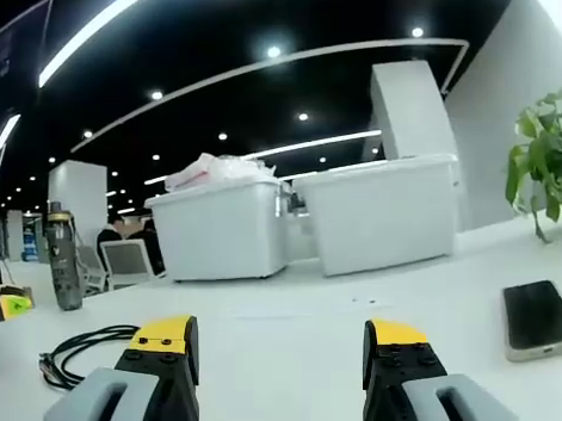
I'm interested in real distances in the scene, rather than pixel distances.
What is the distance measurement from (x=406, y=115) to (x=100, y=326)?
2.961 m

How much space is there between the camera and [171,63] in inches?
95.17

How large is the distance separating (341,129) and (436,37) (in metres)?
2.759

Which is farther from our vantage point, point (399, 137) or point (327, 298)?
point (399, 137)

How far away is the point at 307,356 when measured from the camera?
0.738 ft

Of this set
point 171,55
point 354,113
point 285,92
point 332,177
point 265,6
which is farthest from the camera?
point 354,113

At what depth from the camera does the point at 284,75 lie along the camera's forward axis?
3.007 metres

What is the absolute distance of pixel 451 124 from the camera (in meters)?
3.424

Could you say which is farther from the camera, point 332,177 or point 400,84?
point 400,84

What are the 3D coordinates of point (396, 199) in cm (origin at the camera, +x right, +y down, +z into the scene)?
(25.5, -2.2, 51.5)

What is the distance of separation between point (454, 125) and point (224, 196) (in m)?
4.284

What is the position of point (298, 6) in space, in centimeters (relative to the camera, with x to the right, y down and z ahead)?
(16.2, -196.3, 184.3)

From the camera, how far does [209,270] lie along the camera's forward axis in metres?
0.696

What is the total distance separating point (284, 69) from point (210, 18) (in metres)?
1.261

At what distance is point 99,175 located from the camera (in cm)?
421.0

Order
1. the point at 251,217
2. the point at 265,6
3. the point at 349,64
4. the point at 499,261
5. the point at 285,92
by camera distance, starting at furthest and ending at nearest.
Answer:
1. the point at 285,92
2. the point at 349,64
3. the point at 265,6
4. the point at 251,217
5. the point at 499,261

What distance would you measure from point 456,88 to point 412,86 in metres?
1.438

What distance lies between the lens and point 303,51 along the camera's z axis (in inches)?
92.29

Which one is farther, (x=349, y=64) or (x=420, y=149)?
(x=349, y=64)

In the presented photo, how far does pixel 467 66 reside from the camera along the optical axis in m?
2.398

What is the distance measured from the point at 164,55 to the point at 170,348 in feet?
10.179

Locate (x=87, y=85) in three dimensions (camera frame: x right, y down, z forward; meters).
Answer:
(-2.546, -1.594, 2.261)

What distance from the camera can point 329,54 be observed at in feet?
8.636
